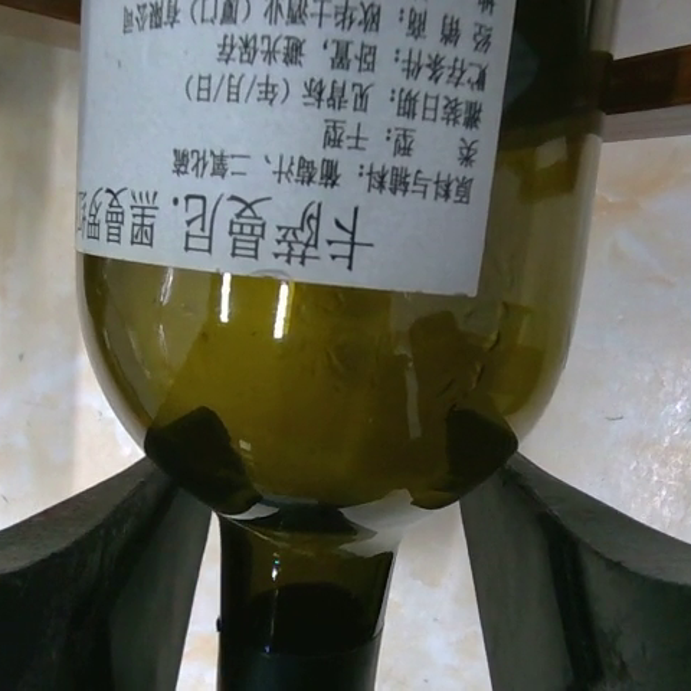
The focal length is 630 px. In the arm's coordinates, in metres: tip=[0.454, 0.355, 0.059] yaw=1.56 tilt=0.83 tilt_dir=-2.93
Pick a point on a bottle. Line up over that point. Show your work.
Bottle: at (328, 380)
Going straight down, the gripper lands at: (336, 435)
Error right in the image ≈ 0.018 m
Error up in the image ≈ 0.022 m
Image right, in the arm's axes = (cos(yaw), sin(yaw)) = (cos(1.56), sin(1.56)) = (0.011, 1.000)
Image up, in the arm's axes = (-sin(yaw), cos(yaw)) = (-1.000, 0.011)
Move = error right * image right + error up * image up = 0.018 * (0.011, 1.000) + 0.022 * (-1.000, 0.011) = (-0.022, 0.018) m
Goal = tip + move = (0.454, 0.355) + (-0.022, 0.018) = (0.432, 0.373) m
Distance to move = sqrt((-0.022)^2 + 0.018^2) = 0.028 m
Lined up before the move (within 0.02 m)? 0.028 >= 0.02, so no
